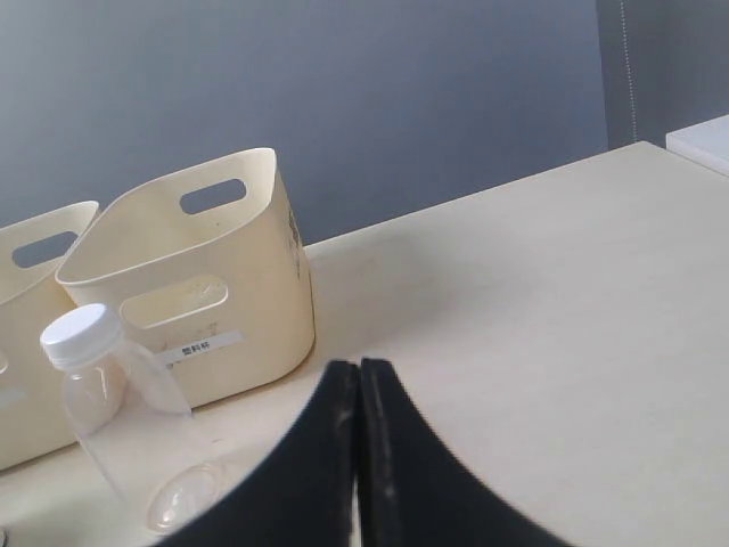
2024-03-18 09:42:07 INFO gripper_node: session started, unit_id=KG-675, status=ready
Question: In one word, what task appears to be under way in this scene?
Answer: Sorting

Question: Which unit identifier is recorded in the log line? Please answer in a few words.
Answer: Unit KG-675

Question: Distance between pixel (136, 51) and the bottle at (127, 415) please
Answer: 65.8 cm

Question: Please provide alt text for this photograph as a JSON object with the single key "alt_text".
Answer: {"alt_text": "A clear bottle with a white cap stands beside cream-coloured bins on a pale tabletop, with a dark gripper in the foreground."}

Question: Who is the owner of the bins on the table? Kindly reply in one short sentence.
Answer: The photograph does not reveal who owns the bins.

